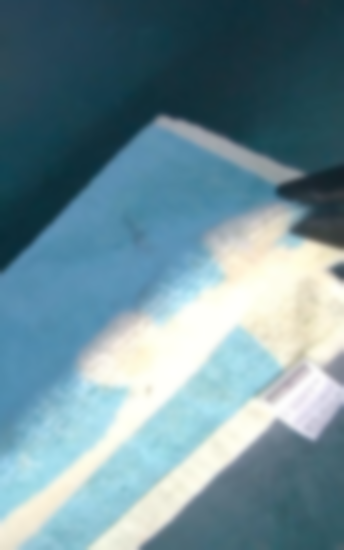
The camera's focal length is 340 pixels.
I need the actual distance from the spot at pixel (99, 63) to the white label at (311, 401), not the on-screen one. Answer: 19.9 centimeters
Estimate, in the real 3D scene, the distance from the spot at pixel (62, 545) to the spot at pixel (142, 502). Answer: 4.3 centimeters
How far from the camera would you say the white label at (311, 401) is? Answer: 19.7 centimeters
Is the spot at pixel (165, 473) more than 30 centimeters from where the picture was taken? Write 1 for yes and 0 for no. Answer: 0
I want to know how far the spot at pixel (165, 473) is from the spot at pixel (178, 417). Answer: 3.2 centimeters
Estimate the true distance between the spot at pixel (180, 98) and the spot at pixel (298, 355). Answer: 14.0 centimeters
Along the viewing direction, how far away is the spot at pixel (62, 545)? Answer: 18.8 centimeters
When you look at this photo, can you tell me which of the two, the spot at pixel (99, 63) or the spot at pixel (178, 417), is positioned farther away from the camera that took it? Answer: the spot at pixel (178, 417)
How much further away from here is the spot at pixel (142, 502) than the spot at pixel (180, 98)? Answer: 3.2 centimeters
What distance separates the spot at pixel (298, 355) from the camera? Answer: 18.8 centimeters
